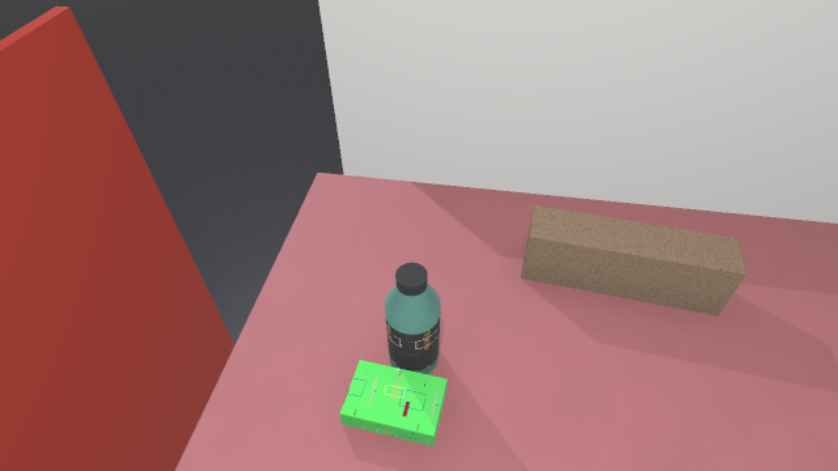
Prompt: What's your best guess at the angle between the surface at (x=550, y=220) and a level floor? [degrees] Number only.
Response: 0

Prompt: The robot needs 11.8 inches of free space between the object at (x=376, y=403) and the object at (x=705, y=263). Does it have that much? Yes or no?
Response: No.

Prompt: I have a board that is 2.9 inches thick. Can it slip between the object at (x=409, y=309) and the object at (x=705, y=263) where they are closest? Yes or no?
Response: Yes.

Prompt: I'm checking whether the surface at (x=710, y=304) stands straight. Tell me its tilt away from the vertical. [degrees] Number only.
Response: 0

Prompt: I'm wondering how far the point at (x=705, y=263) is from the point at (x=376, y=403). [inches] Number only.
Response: 15.3

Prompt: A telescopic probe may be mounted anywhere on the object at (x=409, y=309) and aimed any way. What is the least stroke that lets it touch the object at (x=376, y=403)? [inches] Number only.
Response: 0.2

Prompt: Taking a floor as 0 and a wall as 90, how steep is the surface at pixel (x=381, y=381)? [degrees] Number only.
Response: 0

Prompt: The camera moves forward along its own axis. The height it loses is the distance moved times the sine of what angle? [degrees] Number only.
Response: 46

